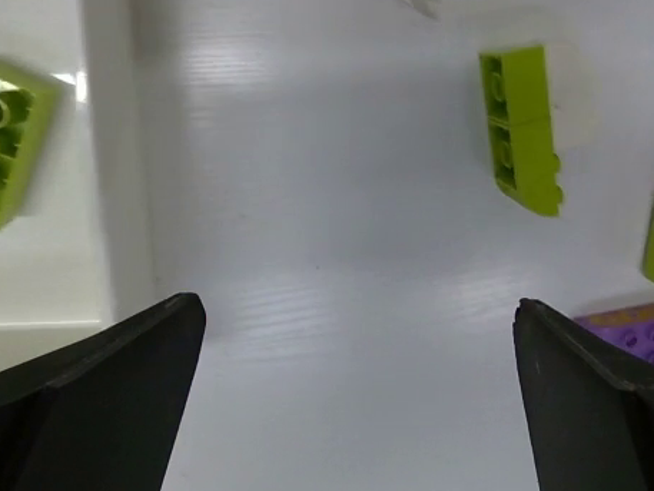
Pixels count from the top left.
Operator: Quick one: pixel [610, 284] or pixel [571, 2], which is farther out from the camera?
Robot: pixel [610, 284]
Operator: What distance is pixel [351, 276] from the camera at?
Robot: 11.6 in
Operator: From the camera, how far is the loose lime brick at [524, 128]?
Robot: 9.6 in
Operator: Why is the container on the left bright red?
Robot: It isn't red; it's white.
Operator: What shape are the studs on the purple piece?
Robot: Round
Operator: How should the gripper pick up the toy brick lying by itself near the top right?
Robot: Close the fingers gently across its narrow sides and lift it straight up.
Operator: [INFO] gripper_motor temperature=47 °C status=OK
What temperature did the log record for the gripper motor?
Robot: The log recorded a gripper motor temperature of 47 °C.
